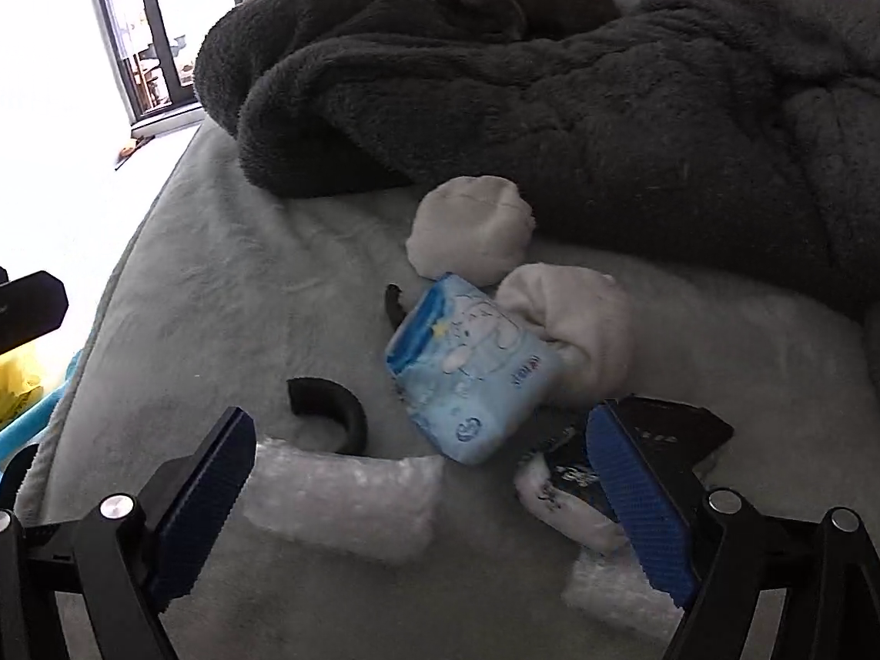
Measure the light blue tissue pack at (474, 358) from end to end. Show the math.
Actual size ≈ 5.9 cm
Endpoints: (419, 427), (509, 315)
Apparent size = √((509 - 419)² + (427 - 315)²) = 144 px
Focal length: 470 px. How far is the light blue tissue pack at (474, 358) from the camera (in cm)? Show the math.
Depth = focal length · actual size / apparent size = 470 · 5.9 / 144 = 19.3 cm
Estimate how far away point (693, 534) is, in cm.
6.2
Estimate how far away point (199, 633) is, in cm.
12.1
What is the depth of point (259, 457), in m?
0.148
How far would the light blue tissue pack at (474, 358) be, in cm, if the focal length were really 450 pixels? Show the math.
Depth = focal length · actual size / apparent size = 450 · 5.9 / 144 = 18.4 cm
